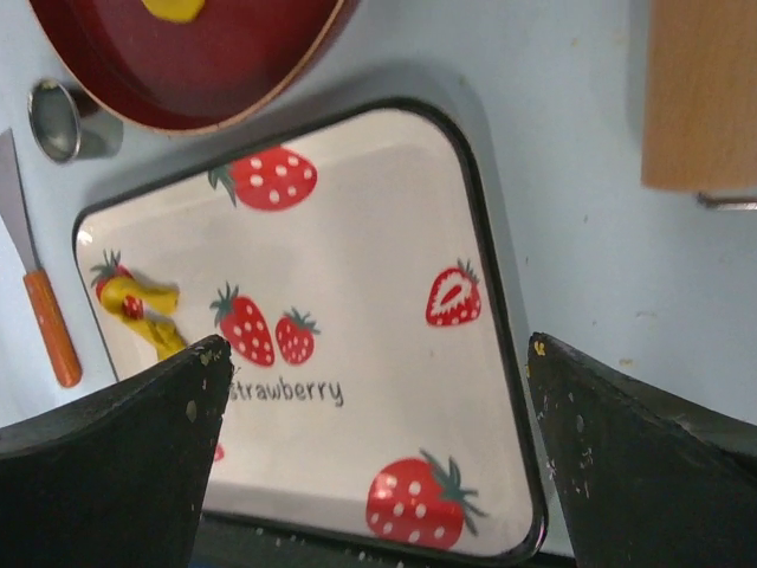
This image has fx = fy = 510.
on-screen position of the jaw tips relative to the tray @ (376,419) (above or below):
above
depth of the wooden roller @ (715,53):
163 millimeters
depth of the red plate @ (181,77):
326 millimeters
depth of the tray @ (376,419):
323 millimeters
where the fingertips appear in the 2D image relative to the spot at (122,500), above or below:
above
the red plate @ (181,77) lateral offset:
127 millimeters to the left
